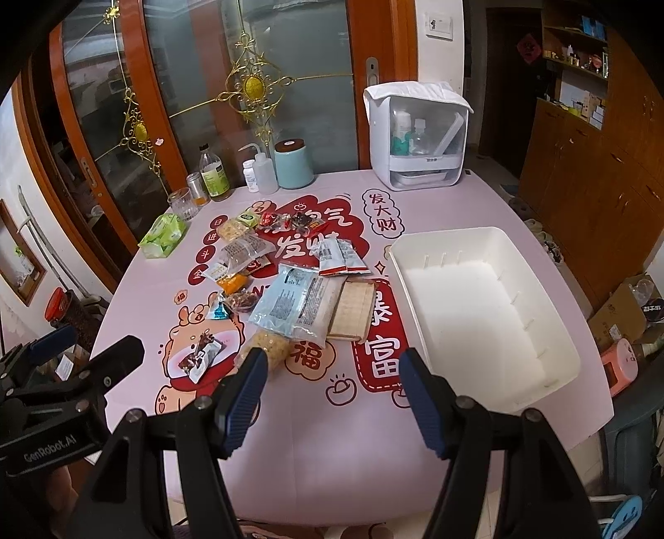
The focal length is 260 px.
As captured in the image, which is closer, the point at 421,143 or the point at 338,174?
the point at 421,143

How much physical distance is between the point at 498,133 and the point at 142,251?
3503 mm

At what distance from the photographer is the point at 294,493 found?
0.819 ft

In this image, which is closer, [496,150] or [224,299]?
[224,299]

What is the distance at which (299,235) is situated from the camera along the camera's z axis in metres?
0.576

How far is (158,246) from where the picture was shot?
1.839ft

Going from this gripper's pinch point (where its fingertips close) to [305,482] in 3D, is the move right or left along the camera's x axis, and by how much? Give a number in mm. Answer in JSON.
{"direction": "left", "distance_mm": 38}

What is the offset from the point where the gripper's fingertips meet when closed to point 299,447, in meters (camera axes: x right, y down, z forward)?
(-0.047, 0.185, 0.164)

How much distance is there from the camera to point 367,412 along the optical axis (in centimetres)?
31.9

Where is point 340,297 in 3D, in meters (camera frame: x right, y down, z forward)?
(0.014, 0.020, 0.437)

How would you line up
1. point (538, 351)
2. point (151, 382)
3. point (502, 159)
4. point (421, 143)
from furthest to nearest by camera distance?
point (502, 159) > point (421, 143) > point (151, 382) > point (538, 351)

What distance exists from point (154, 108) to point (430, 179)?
89.8cm

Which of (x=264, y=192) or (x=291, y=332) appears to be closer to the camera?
(x=291, y=332)

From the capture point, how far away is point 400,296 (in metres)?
0.382

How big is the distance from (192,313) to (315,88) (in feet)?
2.287

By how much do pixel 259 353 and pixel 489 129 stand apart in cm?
359.6

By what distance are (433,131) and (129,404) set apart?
0.933 meters

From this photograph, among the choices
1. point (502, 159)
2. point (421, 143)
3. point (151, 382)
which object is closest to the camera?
point (151, 382)

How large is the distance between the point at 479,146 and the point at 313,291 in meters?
3.466

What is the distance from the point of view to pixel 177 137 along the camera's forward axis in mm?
629

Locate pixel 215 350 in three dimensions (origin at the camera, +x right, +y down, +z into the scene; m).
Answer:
(-0.200, 0.111, 0.390)

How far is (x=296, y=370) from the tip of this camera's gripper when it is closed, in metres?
0.264

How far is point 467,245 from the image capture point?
43.6cm

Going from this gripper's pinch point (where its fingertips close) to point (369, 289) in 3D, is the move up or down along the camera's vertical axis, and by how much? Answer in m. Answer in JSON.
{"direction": "up", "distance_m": 0.029}

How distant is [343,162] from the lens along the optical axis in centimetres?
80.0

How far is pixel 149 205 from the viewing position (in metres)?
0.833

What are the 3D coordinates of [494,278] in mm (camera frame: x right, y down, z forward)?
(327, -13, 438)
